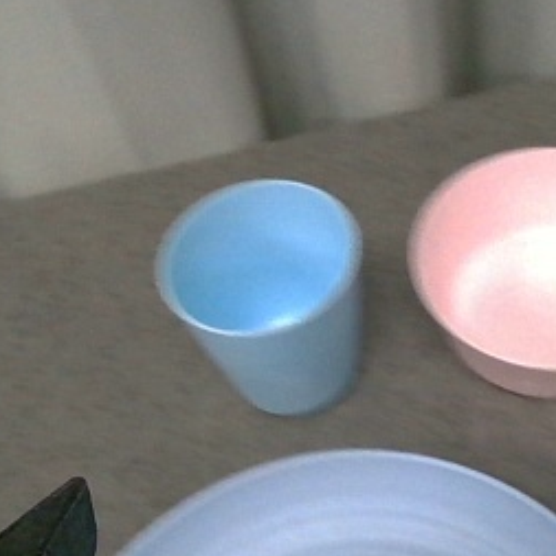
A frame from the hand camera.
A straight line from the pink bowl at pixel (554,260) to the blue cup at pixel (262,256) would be 138 millimetres long.
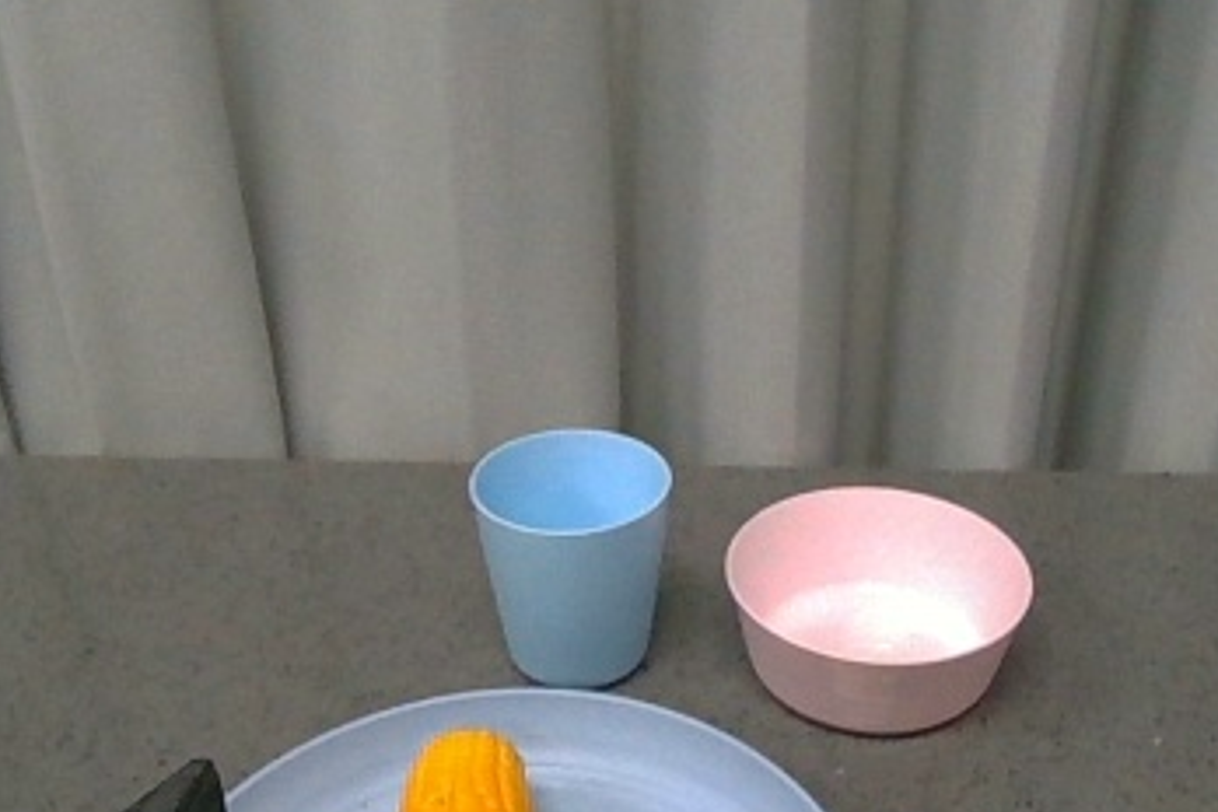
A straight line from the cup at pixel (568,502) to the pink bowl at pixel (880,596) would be 139 millimetres long.
